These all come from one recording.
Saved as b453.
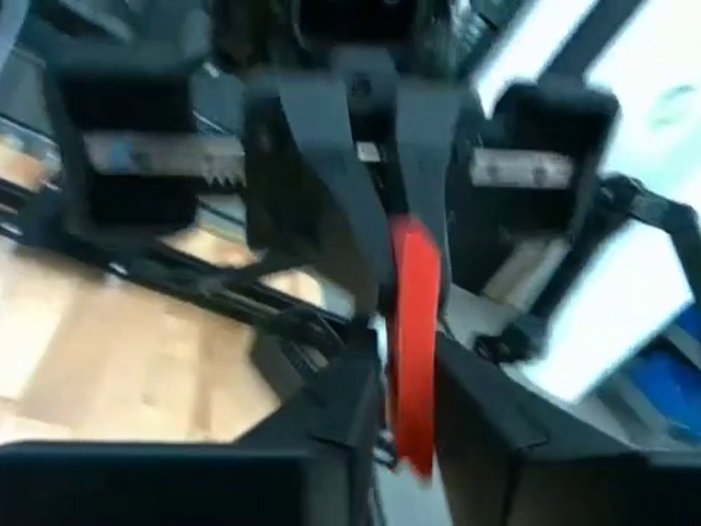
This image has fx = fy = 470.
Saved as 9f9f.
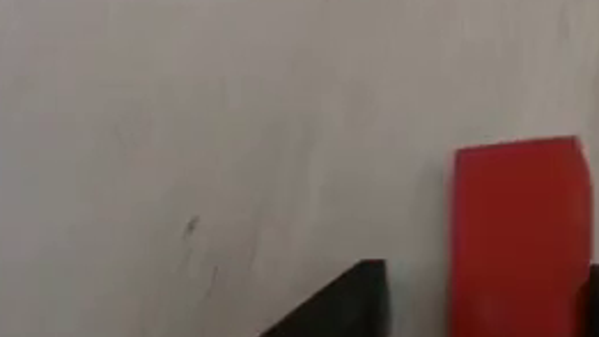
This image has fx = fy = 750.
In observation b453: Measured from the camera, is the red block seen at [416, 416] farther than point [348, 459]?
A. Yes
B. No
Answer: A
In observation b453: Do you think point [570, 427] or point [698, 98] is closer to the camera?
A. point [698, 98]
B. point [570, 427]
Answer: B
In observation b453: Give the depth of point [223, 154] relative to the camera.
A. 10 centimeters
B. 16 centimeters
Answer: B
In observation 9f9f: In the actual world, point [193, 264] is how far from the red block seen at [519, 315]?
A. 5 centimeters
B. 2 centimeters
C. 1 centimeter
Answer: A
